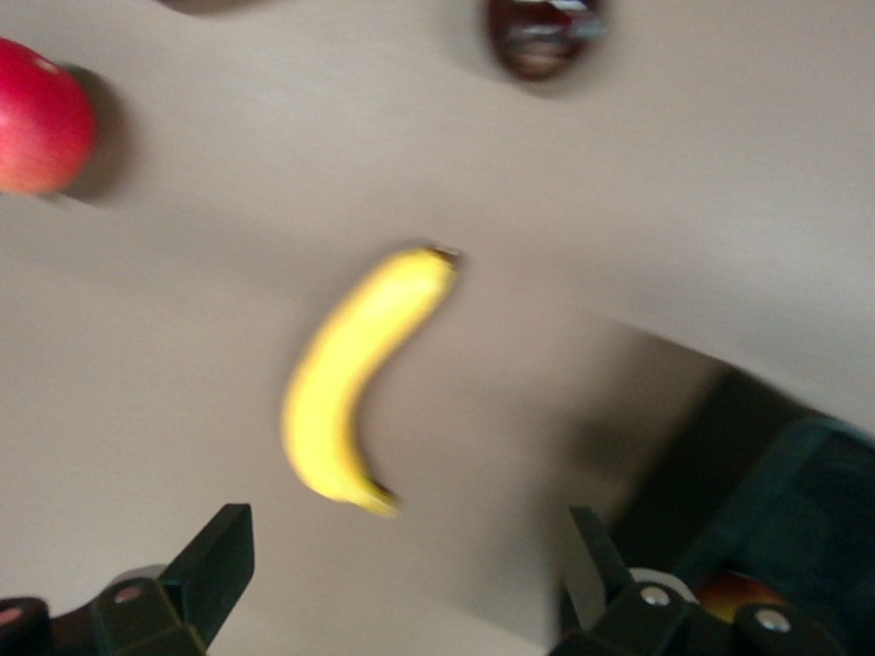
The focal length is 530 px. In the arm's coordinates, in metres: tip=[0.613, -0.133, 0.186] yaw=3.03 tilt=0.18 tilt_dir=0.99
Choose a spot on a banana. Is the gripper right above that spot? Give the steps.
Banana: at (372, 321)
Going straight down, the gripper lands at: (449, 357)
Offset right in the image ~ -0.041 m
Offset up in the image ~ 0.033 m
Image right, in the arm's axes = (cos(yaw), sin(yaw)) = (cos(3.03), sin(3.03)) = (-0.994, 0.111)
Image up, in the arm's axes = (-sin(yaw), cos(yaw)) = (-0.111, -0.994)
Move = offset right * image right + offset up * image up = -0.041 * (-0.994, 0.111) + 0.033 * (-0.111, -0.994) = (0.037, -0.037) m
New position = tip + move = (0.613, -0.133) + (0.037, -0.037) = (0.650, -0.170) m
Distance to move = sqrt(0.037**2 + (-0.037)**2) = 0.052 m
Lined up (within 0.02 m)? 0.052 >= 0.02, so no
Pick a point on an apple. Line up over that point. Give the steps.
Apple: at (47, 116)
Going straight down, the gripper lands at: (449, 357)
Offset right in the image ~ -0.205 m
Offset up in the image ~ 0.148 m
Image right, in the arm's axes = (cos(yaw), sin(yaw)) = (cos(3.03), sin(3.03)) = (-0.994, 0.111)
Image up, in the arm's axes = (-sin(yaw), cos(yaw)) = (-0.111, -0.994)
Move = offset right * image right + offset up * image up = -0.205 * (-0.994, 0.111) + 0.148 * (-0.111, -0.994) = (0.187, -0.170) m
New position = tip + move = (0.613, -0.133) + (0.187, -0.170) = (0.800, -0.303) m
Distance to move = sqrt(0.187**2 + (-0.170)**2) = 0.253 m
Lined up already (within 0.02 m)? 0.253 >= 0.02, so no
